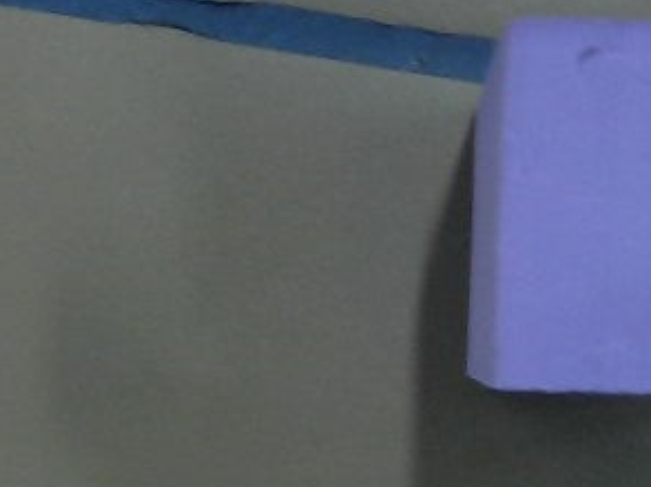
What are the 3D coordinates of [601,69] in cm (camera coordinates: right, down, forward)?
(4.4, -2.7, 16.4)

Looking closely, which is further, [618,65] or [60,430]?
[60,430]

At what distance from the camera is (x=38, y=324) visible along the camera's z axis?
0.739ft

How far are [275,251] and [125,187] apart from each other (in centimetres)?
3.6

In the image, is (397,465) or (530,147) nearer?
(530,147)

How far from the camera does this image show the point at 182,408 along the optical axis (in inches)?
8.73

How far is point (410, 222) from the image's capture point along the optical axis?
223mm

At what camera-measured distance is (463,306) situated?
8.68 inches

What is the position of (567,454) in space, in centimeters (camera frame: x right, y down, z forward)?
(5.2, 4.6, 21.7)

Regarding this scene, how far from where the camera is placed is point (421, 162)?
0.735ft

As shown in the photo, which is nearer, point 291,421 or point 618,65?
point 618,65

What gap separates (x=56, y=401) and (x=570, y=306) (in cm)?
11.8

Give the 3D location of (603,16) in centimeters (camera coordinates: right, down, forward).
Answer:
(6.0, -4.9, 22.5)

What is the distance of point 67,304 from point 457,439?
90mm

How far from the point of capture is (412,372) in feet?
0.72

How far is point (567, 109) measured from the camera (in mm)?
164

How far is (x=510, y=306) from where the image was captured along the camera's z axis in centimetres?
16.3

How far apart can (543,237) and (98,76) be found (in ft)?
0.37

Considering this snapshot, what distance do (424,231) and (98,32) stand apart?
0.08m

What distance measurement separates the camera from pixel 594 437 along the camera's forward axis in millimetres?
217

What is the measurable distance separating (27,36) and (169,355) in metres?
0.08
